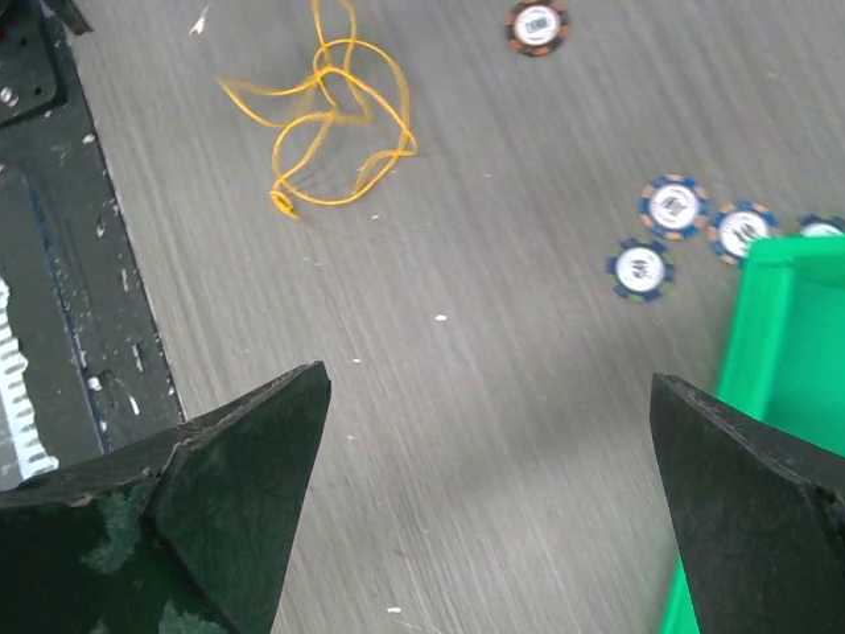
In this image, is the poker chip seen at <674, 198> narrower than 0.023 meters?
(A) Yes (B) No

(B) No

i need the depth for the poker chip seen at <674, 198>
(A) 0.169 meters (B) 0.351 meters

(B) 0.351 meters

